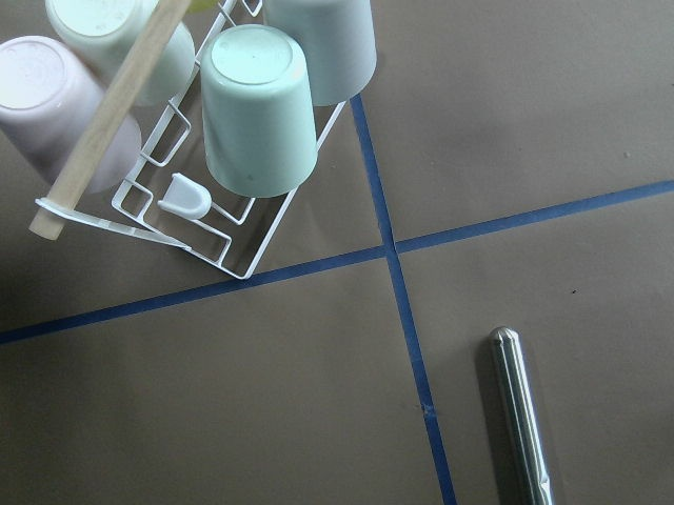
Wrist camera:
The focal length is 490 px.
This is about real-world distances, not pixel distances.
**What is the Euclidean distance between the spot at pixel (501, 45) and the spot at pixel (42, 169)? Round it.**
36 centimetres.

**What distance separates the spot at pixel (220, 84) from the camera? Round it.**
26 centimetres.

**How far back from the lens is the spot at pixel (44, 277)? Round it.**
42 centimetres.

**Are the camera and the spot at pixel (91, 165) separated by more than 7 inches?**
Yes.

